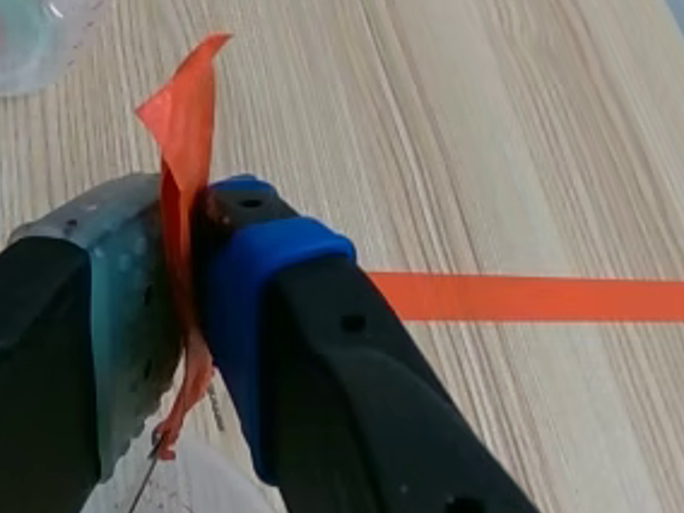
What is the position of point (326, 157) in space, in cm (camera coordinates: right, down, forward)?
(-0.7, -3.9, 37.4)

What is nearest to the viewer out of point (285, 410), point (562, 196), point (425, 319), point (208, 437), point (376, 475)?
point (376, 475)

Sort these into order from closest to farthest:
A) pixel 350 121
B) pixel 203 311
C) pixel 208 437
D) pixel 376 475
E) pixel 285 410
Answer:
pixel 376 475, pixel 285 410, pixel 203 311, pixel 208 437, pixel 350 121

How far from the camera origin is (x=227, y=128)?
0.358m

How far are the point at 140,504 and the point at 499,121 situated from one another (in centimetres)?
24.6

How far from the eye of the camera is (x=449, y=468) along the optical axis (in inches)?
2.85

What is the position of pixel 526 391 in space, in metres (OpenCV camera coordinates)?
(0.069, 0.050, 0.364)

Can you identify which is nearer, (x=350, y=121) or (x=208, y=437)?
(x=208, y=437)

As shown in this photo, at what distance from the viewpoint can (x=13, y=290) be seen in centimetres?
9.2

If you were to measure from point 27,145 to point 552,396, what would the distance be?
0.215 m

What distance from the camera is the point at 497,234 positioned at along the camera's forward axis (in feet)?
1.304

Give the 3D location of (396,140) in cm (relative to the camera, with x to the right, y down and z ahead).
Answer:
(2.2, -4.9, 39.7)

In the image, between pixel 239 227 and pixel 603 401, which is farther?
pixel 603 401

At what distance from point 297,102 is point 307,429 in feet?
0.990

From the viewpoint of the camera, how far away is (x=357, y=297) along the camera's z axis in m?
0.096

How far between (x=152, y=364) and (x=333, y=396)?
4.6 cm

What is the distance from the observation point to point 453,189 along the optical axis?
399 mm

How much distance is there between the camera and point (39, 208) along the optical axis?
1.002 feet

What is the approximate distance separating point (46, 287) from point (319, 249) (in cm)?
2.9

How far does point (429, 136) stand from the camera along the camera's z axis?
0.409 meters

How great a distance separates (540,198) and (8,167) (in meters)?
0.229

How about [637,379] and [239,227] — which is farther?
[637,379]

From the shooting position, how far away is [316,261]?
10.3cm
